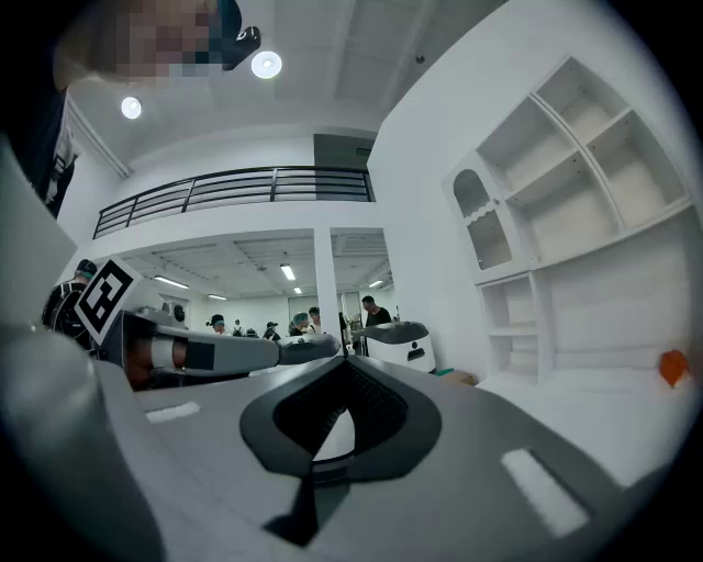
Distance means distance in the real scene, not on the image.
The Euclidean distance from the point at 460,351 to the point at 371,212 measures 2.1 meters.
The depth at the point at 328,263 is 2.0 meters.
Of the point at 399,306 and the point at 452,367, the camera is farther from the point at 399,306.
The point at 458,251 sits 1.1 meters from the camera.
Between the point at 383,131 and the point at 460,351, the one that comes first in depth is the point at 460,351.
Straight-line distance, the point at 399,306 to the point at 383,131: 2.5 meters.
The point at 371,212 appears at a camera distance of 2.4 meters.
